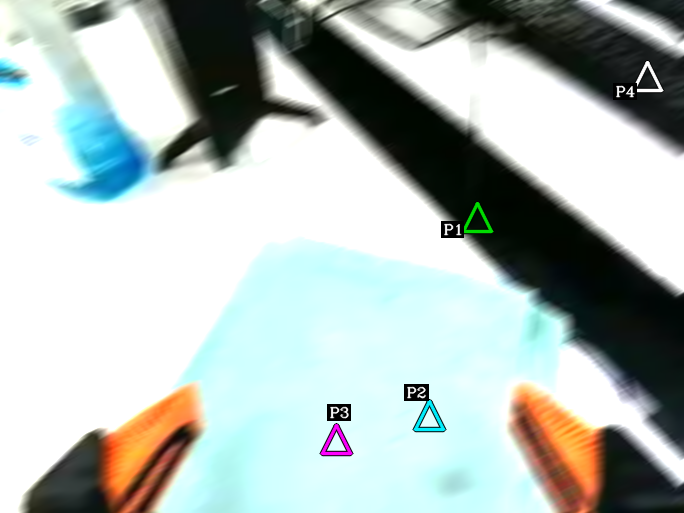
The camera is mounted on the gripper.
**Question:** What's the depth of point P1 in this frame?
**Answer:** about 356 mm

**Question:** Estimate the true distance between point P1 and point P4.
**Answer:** about 211 mm

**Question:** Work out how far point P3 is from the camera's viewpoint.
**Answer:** about 185 mm

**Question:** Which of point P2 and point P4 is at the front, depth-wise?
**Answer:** point P2

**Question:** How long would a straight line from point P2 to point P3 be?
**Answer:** about 49 mm

